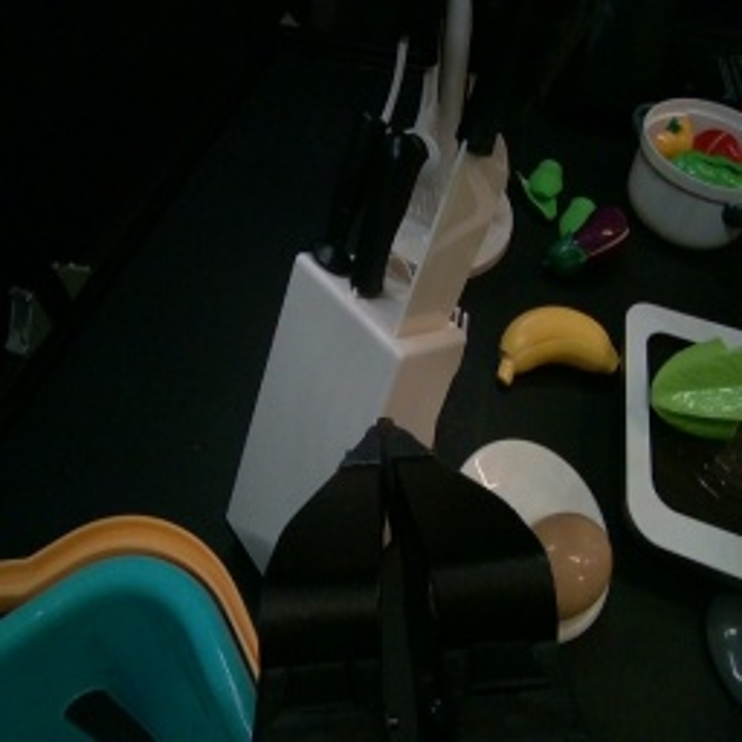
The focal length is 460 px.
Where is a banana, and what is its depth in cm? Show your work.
Pixel: (540, 337)
Edges: (499, 348), (606, 336)
Size in the image = √((606 − 499)² + (348 − 336)²) = 108 px
Actual size ≈ 7.8 cm
Distance from the camera = focal length × actual size ÷ size in the image = 460 × 7.8 ÷ 108 = 33.2 cm
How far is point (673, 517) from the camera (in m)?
0.259
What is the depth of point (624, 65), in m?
0.516
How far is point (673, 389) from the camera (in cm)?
27.7
